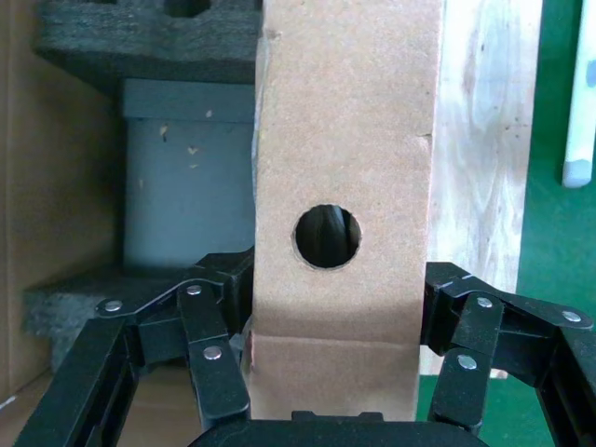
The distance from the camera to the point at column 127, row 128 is 46.2 centimeters.
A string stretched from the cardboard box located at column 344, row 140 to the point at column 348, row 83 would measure 1.6 centimeters.
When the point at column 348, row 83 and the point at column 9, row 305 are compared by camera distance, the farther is the point at column 9, row 305.
